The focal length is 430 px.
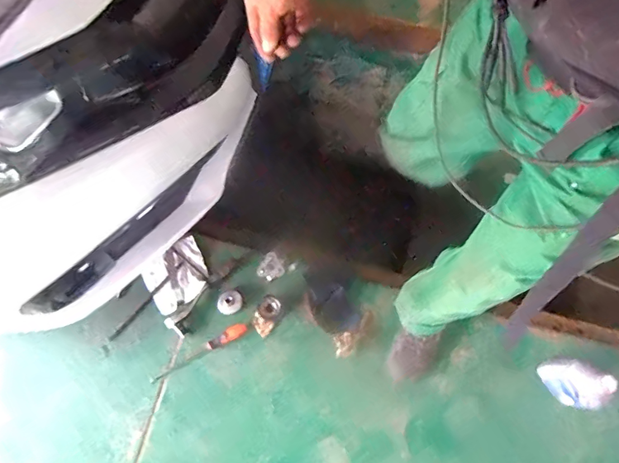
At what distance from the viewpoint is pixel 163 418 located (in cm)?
108.5

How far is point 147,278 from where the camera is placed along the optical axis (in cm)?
122.6

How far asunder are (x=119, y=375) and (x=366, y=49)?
137.6cm

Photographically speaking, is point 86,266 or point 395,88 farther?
point 395,88

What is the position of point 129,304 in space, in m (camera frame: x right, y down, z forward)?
(-0.480, 0.197, 1.155)

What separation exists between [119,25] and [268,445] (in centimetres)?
95.8

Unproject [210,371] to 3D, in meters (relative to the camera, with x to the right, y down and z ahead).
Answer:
(-0.258, 0.367, 1.118)

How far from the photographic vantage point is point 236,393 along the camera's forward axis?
109.7 cm

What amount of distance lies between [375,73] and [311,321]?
3.310 feet

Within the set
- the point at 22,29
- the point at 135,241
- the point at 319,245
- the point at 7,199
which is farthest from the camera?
the point at 319,245

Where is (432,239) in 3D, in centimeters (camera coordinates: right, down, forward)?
(35.2, 2.2, 120.0)

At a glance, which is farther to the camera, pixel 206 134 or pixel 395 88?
pixel 395 88

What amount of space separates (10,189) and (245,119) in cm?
52.3

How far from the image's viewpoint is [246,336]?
45.47 inches

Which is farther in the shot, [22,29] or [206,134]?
[206,134]

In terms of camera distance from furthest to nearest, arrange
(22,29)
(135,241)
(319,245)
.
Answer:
(319,245) > (135,241) > (22,29)

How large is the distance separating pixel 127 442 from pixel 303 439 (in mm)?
440

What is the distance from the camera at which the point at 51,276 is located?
0.758m

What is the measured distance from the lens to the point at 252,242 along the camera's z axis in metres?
1.244

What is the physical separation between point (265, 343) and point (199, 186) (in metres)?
0.447

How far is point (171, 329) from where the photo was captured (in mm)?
1165

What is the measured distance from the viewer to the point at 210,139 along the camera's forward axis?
0.871 m

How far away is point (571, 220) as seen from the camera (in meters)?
0.519
